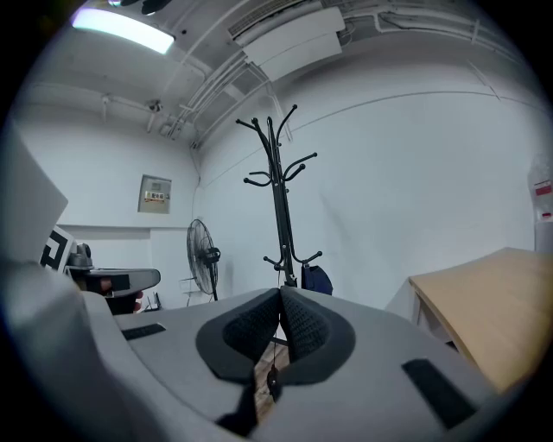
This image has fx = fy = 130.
Which is the closer of the two, the rack seen at [279, 199] or the surface at [188, 208]? Return JSON.

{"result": "rack seen at [279, 199]"}

is the camera less than 0.3 metres away from the backpack seen at [316, 280]
Return JSON.

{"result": false}

depth from camera for the surface at [230, 242]
In m, please. Return JSON.

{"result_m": 1.6}

From where this photo was taken, how far away is the surface at [157, 232] (m)? Return JSON.

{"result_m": 1.5}

If I'm looking through this camera, how far away is the surface at [393, 153] (m)? Return JSON.

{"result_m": 0.7}

Quick one: depth of the surface at [232, 172] (m)? Return JSON.

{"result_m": 1.6}

Taking depth into account, what's the distance between the rack seen at [279, 199] and the backpack seen at [316, 280] (m)? Return JSON.

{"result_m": 0.4}

From where the camera stands, is the surface at [328, 200] or the surface at [240, 109] closer? Return JSON.

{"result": "surface at [328, 200]"}

